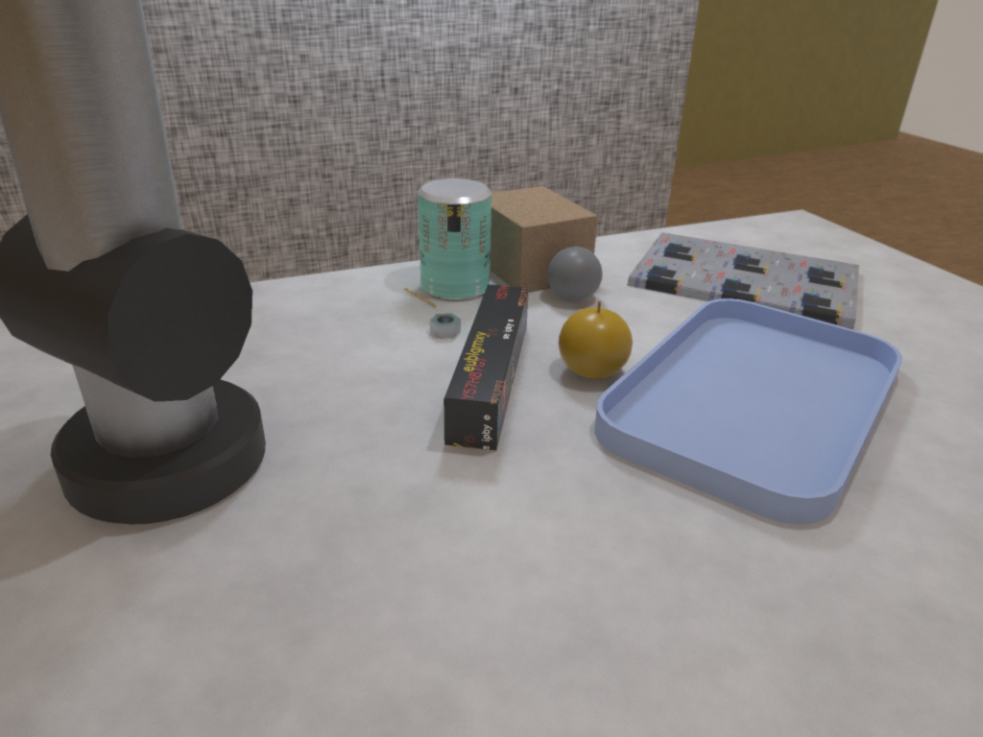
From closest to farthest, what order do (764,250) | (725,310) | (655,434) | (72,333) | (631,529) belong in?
(72,333), (631,529), (655,434), (725,310), (764,250)

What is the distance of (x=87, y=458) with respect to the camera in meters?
0.466

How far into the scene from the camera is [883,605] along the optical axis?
1.383ft

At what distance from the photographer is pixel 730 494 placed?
1.616 ft

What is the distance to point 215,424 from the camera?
50.1 cm

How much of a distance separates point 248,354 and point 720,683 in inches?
18.57

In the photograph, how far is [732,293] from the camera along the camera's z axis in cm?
76.6

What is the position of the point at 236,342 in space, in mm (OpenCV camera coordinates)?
(-164, -17, 468)

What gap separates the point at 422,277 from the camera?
2.505 ft

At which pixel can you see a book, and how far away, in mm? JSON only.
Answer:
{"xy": [750, 277], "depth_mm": 802}

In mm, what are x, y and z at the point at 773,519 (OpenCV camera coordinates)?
(186, 100, 482)

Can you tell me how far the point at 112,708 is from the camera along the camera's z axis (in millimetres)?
355

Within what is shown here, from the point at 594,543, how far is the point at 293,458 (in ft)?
0.735

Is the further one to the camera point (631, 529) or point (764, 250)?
point (764, 250)

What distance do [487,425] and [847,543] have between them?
0.817ft

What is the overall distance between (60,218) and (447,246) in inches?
15.22

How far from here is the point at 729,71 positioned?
13.819ft

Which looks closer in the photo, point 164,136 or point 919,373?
point 164,136

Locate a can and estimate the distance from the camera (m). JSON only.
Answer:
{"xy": [454, 238], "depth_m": 0.720}
